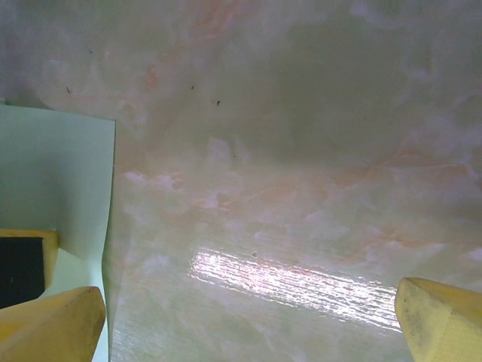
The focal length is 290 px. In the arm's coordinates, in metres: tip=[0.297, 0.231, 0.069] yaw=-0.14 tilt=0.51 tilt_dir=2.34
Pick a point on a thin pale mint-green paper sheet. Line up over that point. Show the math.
Thin pale mint-green paper sheet: at (56, 154)
Spot straight below the gripper: (294, 241)
Error right in the picture ≈ -0.164 m
Error up in the picture ≈ 0.045 m
Picture right, in the arm's axes = (cos(yaw), sin(yaw)) = (cos(-0.14), sin(-0.14)) = (0.990, -0.140)
Picture up, in the arm's axes = (-sin(yaw), cos(yaw)) = (0.140, 0.990)
Move = error right × picture right + error up × picture up = -0.164 × (0.990, -0.140) + 0.045 × (0.140, 0.990) = (-0.156, 0.068) m
Target = tip + move = (0.297, 0.231) + (-0.156, 0.068) = (0.141, 0.299) m
Distance to move = √((-0.156)² + 0.068²) = 0.170 m
Lined up to begin with (within 0.02 m)? 0.170 ≥ 0.02, so no
